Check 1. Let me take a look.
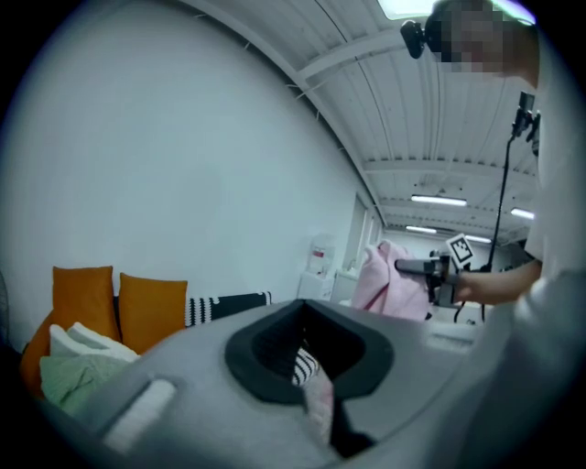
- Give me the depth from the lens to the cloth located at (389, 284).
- Looks like 0.24 m.
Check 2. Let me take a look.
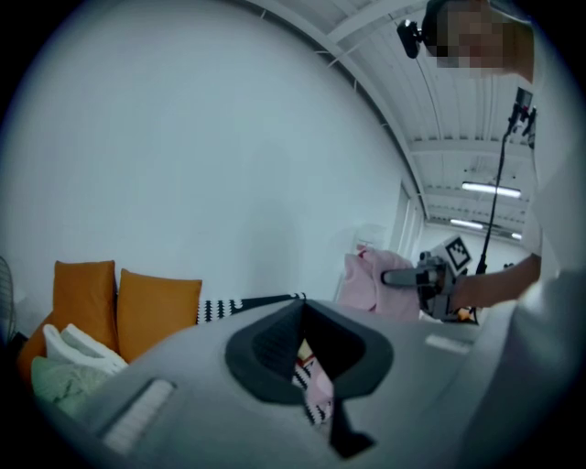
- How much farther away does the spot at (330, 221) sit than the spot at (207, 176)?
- About 0.61 m further away.
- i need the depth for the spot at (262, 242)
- That's 0.91 m.
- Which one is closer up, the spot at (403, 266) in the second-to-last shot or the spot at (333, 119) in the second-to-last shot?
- The spot at (403, 266) in the second-to-last shot is in front.
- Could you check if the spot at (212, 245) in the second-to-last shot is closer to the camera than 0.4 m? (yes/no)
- No
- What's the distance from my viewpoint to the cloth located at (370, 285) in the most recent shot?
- The depth is 0.22 m.
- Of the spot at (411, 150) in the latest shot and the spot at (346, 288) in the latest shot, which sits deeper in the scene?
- The spot at (411, 150) in the latest shot is more distant.
